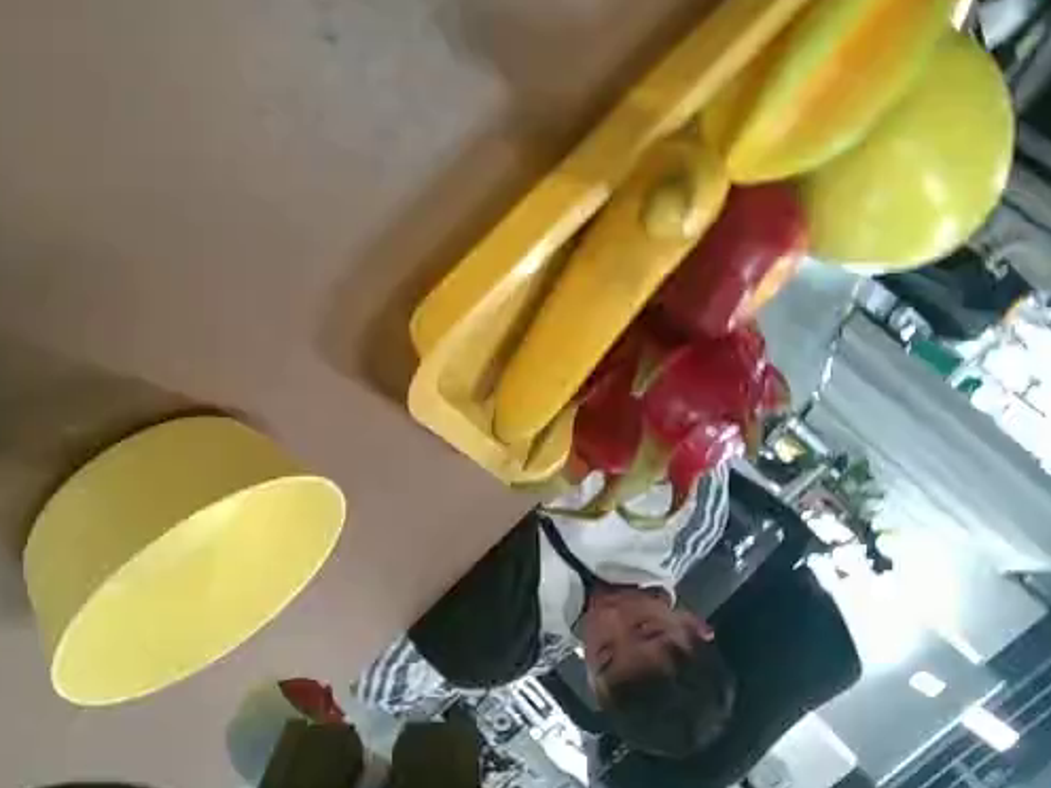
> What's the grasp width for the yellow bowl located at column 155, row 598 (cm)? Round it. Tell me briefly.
Close to 9 centimetres.
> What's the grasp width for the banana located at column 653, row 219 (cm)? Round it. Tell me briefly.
Close to 4 centimetres.
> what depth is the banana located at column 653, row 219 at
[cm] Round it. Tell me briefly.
27 centimetres or so.
